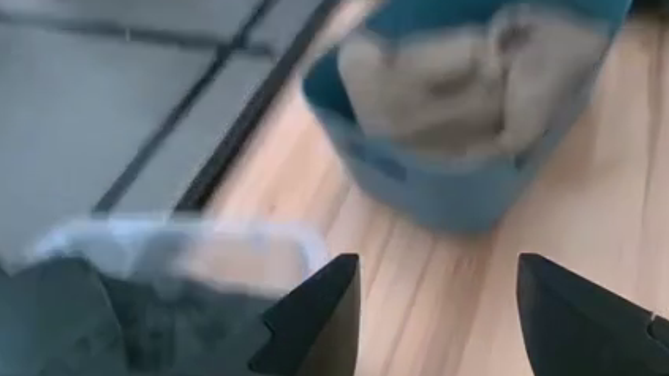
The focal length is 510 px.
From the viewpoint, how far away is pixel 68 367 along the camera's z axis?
0.23 m

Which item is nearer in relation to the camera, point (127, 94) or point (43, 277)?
point (43, 277)

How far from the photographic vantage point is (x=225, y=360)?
6.5 cm

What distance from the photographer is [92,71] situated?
7.477ft

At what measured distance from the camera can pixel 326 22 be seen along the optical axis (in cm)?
64.5

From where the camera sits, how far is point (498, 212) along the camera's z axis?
1.289ft

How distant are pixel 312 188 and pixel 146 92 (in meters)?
1.81

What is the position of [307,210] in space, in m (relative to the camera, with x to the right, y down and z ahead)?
(-0.023, 0.021, 0.480)

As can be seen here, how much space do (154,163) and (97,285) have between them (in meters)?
1.70

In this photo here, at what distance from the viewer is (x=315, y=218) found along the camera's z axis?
0.47 metres

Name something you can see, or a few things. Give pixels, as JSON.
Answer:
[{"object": "clear bin", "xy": [171, 258]}]

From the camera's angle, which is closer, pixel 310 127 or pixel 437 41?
pixel 437 41

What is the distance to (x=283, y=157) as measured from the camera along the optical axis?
0.53 meters

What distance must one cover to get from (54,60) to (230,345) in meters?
2.68

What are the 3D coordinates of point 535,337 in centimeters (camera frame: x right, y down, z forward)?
(3.7, 2.7, 9.0)

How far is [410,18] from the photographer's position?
468 millimetres

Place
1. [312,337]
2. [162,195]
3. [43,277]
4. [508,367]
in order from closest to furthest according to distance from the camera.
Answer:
[312,337] < [43,277] < [508,367] < [162,195]

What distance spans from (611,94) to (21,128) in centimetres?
223.4
